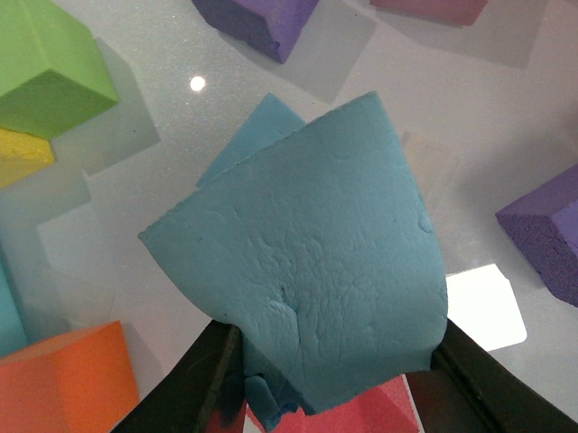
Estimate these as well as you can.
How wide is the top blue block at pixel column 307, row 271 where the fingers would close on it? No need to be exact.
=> 0.05 m.
